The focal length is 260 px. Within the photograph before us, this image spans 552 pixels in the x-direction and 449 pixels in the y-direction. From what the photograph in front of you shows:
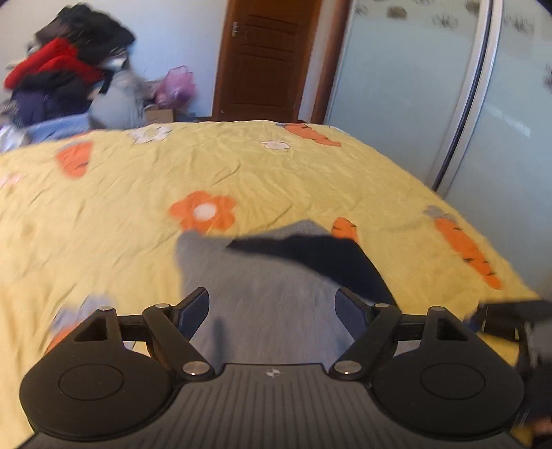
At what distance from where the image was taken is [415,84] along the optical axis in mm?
817

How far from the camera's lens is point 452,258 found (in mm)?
330

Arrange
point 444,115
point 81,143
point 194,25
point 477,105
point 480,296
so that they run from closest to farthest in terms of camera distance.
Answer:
point 480,296 < point 81,143 < point 477,105 < point 444,115 < point 194,25

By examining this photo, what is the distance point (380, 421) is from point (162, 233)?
1.003ft

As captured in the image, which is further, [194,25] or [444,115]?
[194,25]

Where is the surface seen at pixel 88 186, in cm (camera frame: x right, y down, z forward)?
(-28.6, -6.6, 32.1)

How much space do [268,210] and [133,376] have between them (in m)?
0.309

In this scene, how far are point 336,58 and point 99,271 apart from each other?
4.667 feet

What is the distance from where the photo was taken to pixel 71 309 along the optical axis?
0.625ft

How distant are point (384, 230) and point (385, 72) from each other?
99.0 cm

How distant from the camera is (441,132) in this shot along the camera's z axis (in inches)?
30.54

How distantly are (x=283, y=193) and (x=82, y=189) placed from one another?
0.316 meters

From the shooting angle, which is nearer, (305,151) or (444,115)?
(305,151)

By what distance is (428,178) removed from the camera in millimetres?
879

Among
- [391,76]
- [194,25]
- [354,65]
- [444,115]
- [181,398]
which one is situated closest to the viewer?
[181,398]

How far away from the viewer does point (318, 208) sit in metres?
0.371

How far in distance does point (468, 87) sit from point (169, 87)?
1804 millimetres

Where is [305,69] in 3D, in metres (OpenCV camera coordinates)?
(0.322, -1.581, 2.185)

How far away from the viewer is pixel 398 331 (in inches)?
3.23

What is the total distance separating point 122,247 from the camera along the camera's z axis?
0.267 m

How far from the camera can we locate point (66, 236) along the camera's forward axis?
0.245m

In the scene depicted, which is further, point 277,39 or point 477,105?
point 277,39

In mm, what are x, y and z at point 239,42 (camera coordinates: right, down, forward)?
(-286, -1591, 1769)
